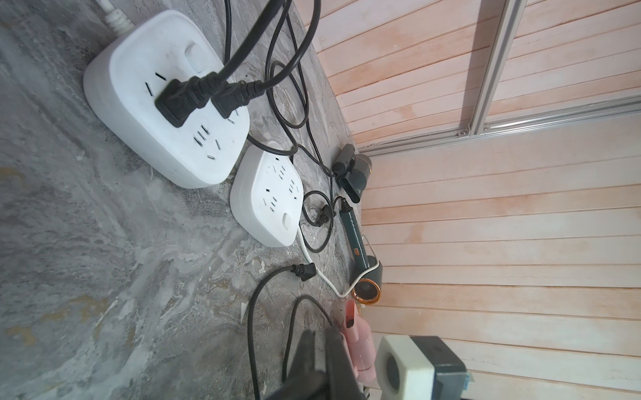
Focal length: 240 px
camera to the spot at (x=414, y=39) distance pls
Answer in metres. roughly 0.525 metres
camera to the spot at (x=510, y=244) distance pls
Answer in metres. roughly 0.664 metres
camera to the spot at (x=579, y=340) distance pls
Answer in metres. roughly 0.563 metres
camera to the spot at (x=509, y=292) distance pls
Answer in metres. roughly 0.634 metres
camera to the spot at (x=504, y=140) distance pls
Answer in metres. roughly 0.740 metres
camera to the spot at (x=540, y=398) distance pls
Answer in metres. roughly 0.555 metres
